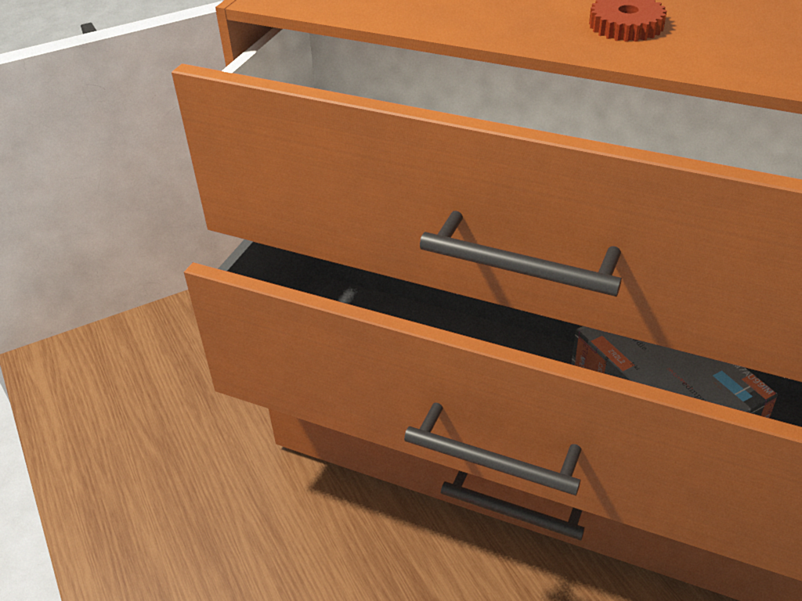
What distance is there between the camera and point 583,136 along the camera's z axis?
2.178ft

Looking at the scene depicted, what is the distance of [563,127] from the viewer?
666 millimetres

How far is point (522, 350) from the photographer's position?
746 mm

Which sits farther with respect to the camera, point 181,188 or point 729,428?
point 181,188

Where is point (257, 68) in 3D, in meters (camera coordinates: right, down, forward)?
(-0.104, -0.168, 0.647)

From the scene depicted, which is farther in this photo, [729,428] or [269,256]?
[269,256]

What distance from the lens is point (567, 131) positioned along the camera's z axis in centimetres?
66.7

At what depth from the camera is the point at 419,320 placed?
2.552ft

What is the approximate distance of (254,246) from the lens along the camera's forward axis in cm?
70.7

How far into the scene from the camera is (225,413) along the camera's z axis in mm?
905

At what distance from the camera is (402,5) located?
2.000ft

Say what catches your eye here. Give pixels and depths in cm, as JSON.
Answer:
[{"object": "gear", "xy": [627, 19], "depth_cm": 55.6}]

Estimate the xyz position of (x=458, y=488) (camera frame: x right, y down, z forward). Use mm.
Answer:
(47, 154, 731)

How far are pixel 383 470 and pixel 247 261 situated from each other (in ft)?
0.79

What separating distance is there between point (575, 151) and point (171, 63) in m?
0.53

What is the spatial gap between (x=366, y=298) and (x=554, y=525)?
0.834ft

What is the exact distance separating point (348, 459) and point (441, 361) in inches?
10.67

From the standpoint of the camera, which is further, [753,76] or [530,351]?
[530,351]
